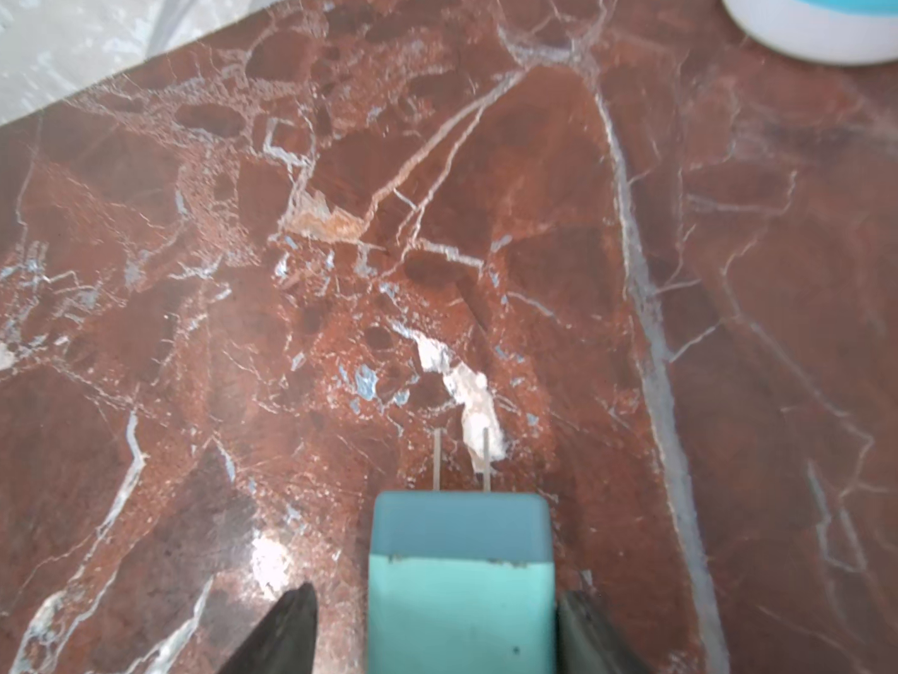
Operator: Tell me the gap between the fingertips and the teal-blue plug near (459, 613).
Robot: My estimate: 0.3 inches.
